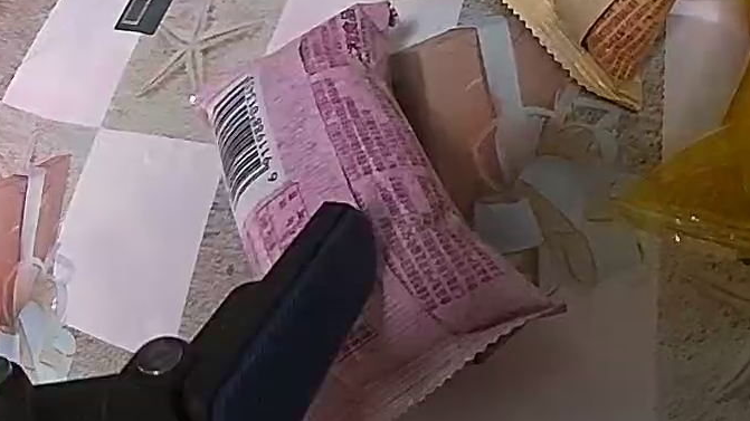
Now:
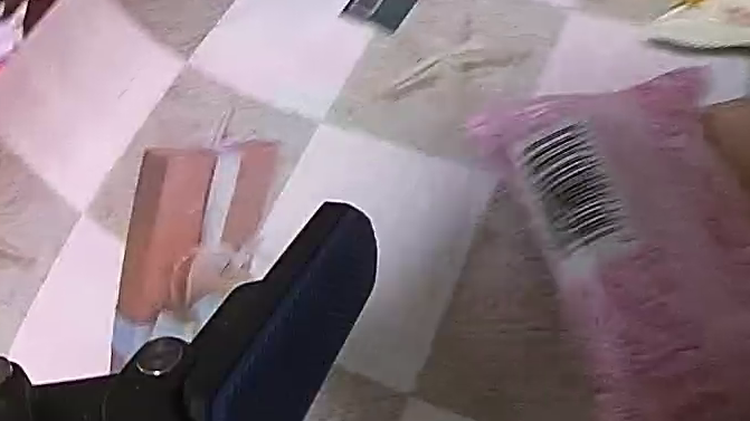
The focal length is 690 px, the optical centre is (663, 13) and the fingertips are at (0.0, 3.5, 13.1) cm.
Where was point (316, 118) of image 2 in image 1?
[96, 126]
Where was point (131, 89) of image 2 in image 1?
out of view
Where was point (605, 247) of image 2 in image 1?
[257, 189]
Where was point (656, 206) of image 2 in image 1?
[301, 141]
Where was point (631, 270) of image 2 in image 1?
[275, 208]
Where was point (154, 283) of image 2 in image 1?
out of view
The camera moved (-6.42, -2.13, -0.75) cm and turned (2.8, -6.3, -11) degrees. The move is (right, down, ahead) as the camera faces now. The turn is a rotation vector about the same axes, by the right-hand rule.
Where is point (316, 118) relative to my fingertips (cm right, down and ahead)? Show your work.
In image 1: (96, 126)
Lens distortion: too large to triangulate
Depth by eye: about 19.3 cm
Right of the camera: about -10.8 cm
Down from the camera: about 3.3 cm
From the fingertips = (right, down, depth) - fingertips = (-10.8, 3.3, 19.3) - (0.0, 3.5, 13.1) = (-10.8, -0.2, 6.2) cm
Would closing now pinch that exact spot? no
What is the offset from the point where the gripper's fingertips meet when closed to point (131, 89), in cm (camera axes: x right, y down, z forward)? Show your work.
In image 1: out of view, so can't triangulate
Depth by eye: about 18.5 cm
Right of the camera: about -18.4 cm
Down from the camera: about 2.6 cm
From the fingertips = (right, down, depth) - fingertips = (-18.4, 2.6, 18.5) - (0.0, 3.5, 13.1) = (-18.4, -0.9, 5.4) cm
Would closing now pinch that exact spot? no
